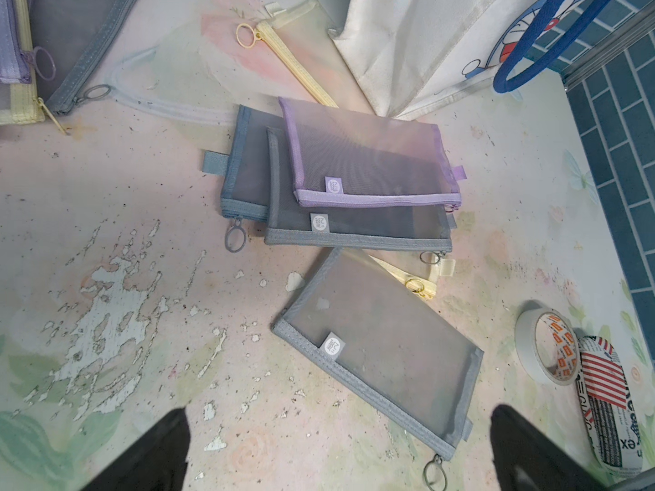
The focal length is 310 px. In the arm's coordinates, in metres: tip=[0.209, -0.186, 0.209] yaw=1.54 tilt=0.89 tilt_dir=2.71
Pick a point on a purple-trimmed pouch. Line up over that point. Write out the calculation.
Purple-trimmed pouch: at (366, 161)
Spot straight below the gripper: (239, 372)
Gap right in the picture ≈ 0.118 m
Gap up in the picture ≈ 0.214 m
Picture right, in the arm's axes = (cos(yaw), sin(yaw)) = (cos(1.54), sin(1.54)) = (0.031, 1.000)
Picture up, in the arm's axes = (-sin(yaw), cos(yaw)) = (-1.000, 0.031)
Move = gap right × picture right + gap up × picture up = 0.118 × (0.031, 1.000) + 0.214 × (-1.000, 0.031) = (-0.210, 0.125) m
Goal = tip + move = (0.209, -0.186) + (-0.210, 0.125) = (-0.001, -0.061) m
Length of the move = √((-0.210)² + 0.125²) = 0.244 m
Lined up before the move (within 0.02 m)? 0.244 ≥ 0.02, so no
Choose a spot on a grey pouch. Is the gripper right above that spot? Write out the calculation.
Grey pouch: at (366, 330)
Spot straight below the gripper: (239, 372)
Gap right in the picture ≈ 0.124 m
Gap up in the picture ≈ 0.035 m
Picture right, in the arm's axes = (cos(yaw), sin(yaw)) = (cos(1.54), sin(1.54)) = (0.031, 1.000)
Picture up, in the arm's axes = (-sin(yaw), cos(yaw)) = (-1.000, 0.031)
Move = gap right × picture right + gap up × picture up = 0.124 × (0.031, 1.000) + 0.035 × (-1.000, 0.031) = (-0.031, 0.125) m
Goal = tip + move = (0.209, -0.186) + (-0.031, 0.125) = (0.178, -0.061) m
Length of the move = √((-0.031)² + 0.125²) = 0.129 m
Lined up (within 0.02 m)? 0.129 ≥ 0.02, so no
